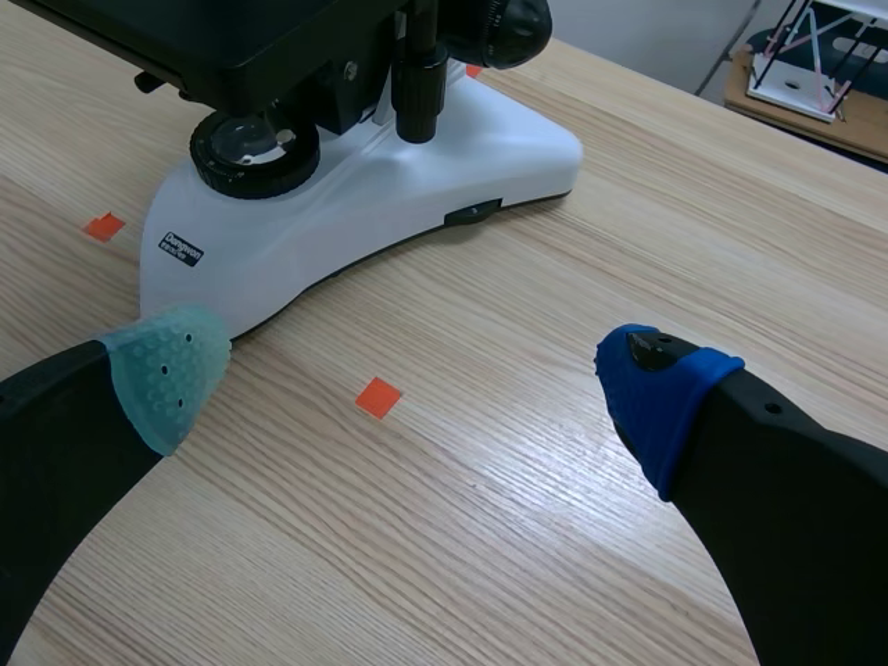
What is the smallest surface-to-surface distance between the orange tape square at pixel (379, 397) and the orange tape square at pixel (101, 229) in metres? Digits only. 0.196
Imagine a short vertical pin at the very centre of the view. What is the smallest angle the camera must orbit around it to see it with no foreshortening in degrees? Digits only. 58
